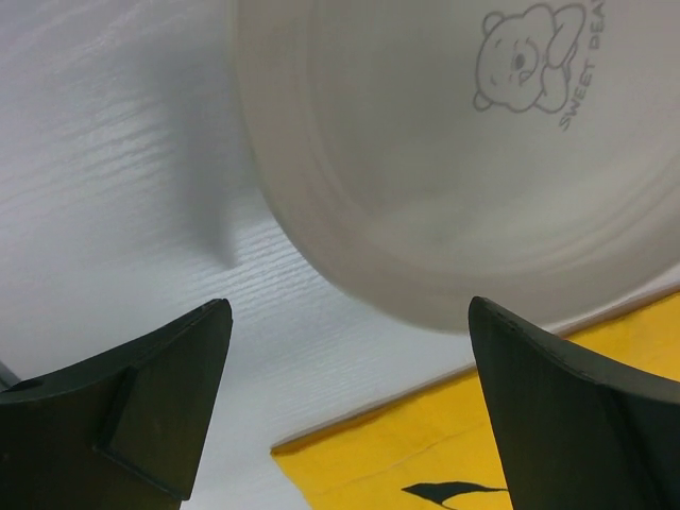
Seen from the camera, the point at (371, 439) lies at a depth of 22.4 centimetres.
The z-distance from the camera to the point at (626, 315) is 21.2 centimetres.
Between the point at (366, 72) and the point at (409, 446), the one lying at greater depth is the point at (409, 446).
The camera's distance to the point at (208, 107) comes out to 13.3 centimetres.
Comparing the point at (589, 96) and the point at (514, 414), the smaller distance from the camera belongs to the point at (514, 414).
